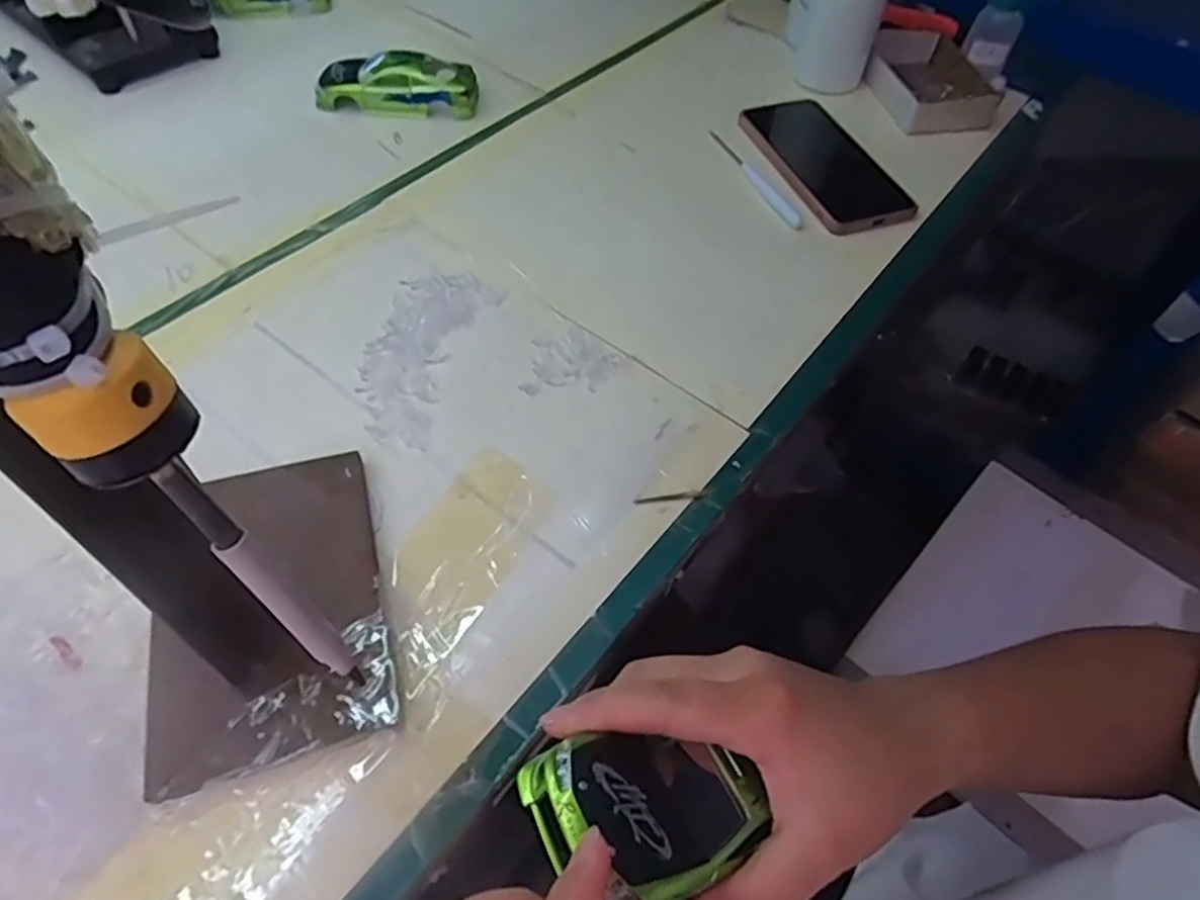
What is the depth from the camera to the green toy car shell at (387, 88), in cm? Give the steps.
Edge pixels: (318, 77), (478, 88)
Real span across the line of sight ≈ 13.3 cm
Span in pixels = sqrt((478 - 318)^2 + (88 - 77)^2) = 160 px
Focal length ≈ 710 px
Distance = focal length * real span / span in pixels = 710 * 13.3 / 160 = 59.0 cm
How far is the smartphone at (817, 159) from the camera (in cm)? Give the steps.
Edge pixels: (765, 105), (884, 226)
Real span across the line of sight ≈ 14.1 cm
Span in pixels = sqrt((884 - 765)^2 + (226 - 105)^2) = 170 px
Distance = focal length * real span / span in pixels = 710 * 14.1 / 170 = 58.9 cm
